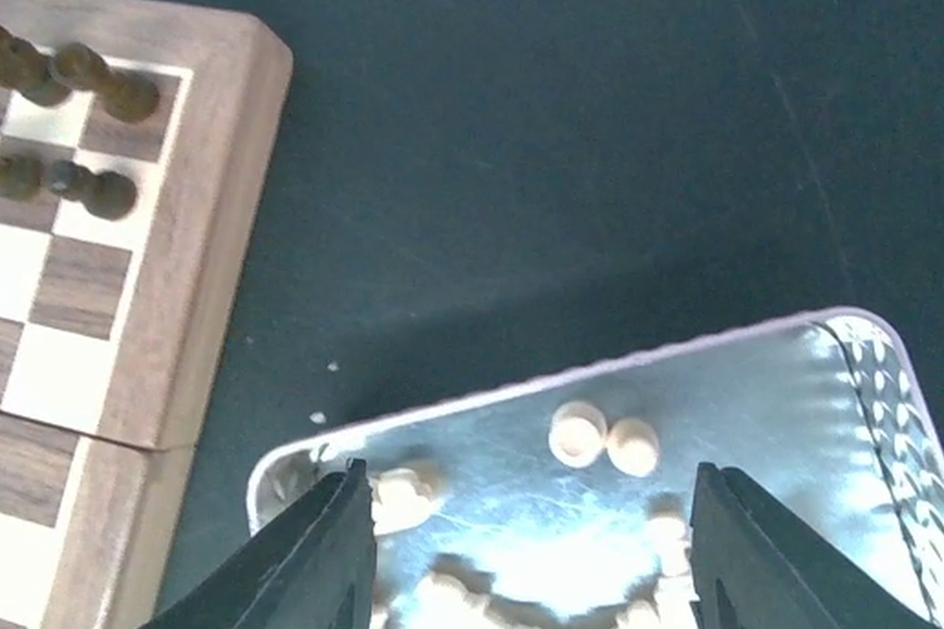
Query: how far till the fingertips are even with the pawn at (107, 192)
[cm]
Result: around 13.5 cm
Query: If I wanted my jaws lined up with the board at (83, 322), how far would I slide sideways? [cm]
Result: left: 14.1 cm
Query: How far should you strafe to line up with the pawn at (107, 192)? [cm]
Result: left: 13.2 cm
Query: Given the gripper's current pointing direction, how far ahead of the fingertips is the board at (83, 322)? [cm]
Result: around 12.0 cm
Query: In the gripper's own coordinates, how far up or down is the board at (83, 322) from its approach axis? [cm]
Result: down: 4.5 cm
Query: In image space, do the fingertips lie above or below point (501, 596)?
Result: above
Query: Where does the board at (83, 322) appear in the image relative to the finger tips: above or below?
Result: above
